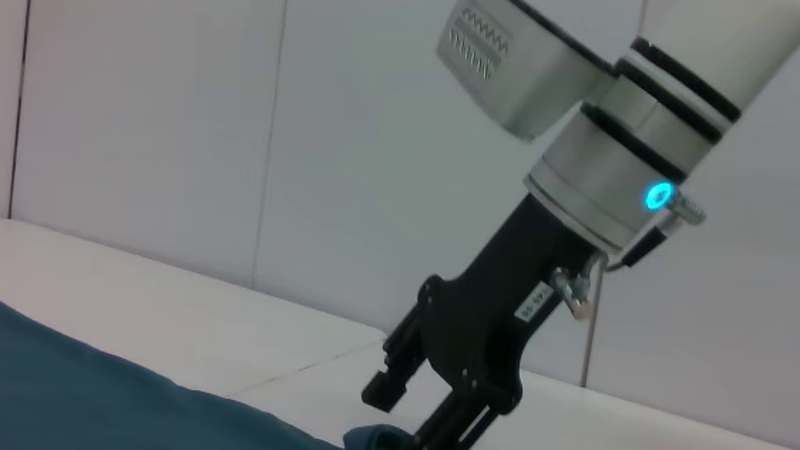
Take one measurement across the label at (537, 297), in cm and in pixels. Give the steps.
Physical span: about 2.4 cm
Edge pixels: (519, 318), (549, 285)
Span in the image = sqrt((549 - 519)^2 + (318 - 285)^2) = 45 px
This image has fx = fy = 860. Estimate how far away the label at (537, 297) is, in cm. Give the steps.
Distance = focal length * physical span / span in the image = 860 * 2.4 / 45 = 45.9 cm
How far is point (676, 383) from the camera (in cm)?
76.9
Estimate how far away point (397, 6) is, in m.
0.894
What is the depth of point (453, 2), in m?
0.865
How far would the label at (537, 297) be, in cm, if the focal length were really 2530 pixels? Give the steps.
Distance = focal length * physical span / span in the image = 2530 * 2.4 / 45 = 134.9 cm
